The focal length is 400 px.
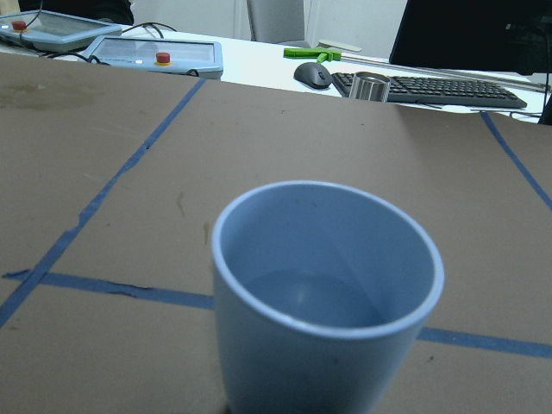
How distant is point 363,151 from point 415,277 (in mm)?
312

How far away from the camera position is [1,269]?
250 mm

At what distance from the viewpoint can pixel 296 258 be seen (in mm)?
185

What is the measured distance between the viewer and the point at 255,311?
112mm

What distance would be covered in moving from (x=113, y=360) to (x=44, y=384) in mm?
32

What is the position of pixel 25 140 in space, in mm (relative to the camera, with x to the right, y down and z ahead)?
(-244, -64, 385)

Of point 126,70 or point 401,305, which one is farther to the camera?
point 126,70

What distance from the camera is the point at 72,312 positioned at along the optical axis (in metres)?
0.229

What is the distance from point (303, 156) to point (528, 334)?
0.821 feet

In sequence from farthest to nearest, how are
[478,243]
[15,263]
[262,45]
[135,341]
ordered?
[262,45], [478,243], [15,263], [135,341]

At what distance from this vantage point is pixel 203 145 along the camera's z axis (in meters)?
0.414

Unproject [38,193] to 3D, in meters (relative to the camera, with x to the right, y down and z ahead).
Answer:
(-0.191, -0.010, 0.318)

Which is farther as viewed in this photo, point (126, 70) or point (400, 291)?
point (126, 70)

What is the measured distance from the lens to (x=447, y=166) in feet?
1.421

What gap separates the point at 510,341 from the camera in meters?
0.245

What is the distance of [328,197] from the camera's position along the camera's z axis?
169 mm

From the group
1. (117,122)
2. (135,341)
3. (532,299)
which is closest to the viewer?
(135,341)

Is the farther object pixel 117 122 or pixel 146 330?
pixel 117 122

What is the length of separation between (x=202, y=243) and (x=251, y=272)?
0.389 ft

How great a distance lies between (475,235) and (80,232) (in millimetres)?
311

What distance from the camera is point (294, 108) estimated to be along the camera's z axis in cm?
52.7

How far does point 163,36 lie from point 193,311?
3.326 feet

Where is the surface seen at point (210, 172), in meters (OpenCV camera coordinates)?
(-0.062, -0.031, 0.372)
